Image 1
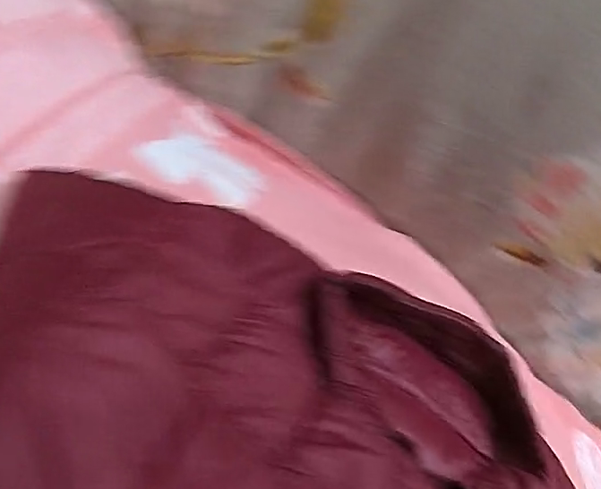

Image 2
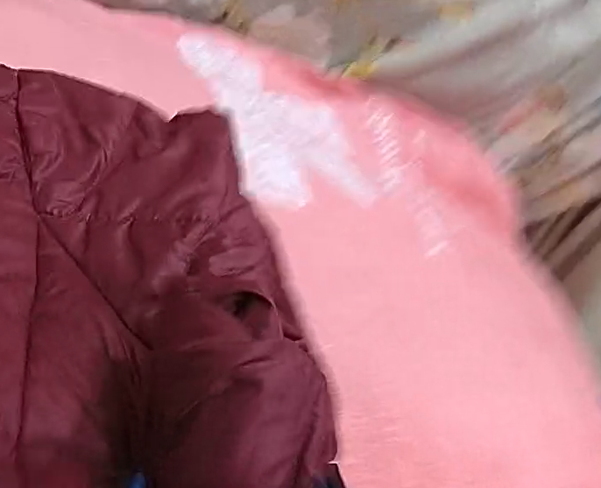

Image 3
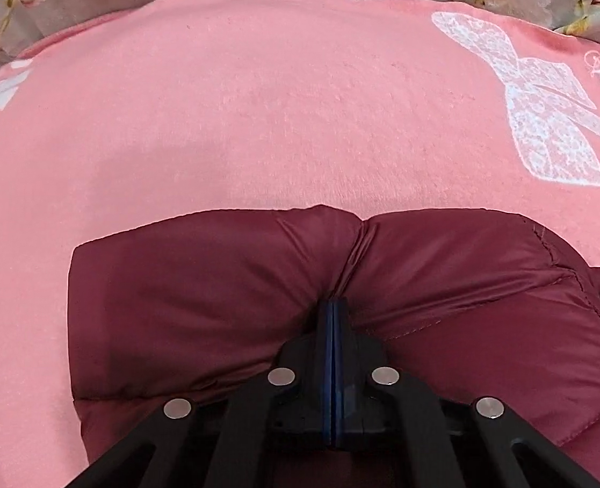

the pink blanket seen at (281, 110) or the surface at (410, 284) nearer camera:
The surface at (410, 284).
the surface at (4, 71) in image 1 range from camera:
310 mm.
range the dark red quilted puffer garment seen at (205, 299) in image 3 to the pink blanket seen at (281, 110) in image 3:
147 mm.
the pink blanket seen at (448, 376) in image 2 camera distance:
452 mm.
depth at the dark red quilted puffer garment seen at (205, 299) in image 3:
104 mm.
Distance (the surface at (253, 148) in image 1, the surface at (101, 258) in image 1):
269 mm.
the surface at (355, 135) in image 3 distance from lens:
197 mm.
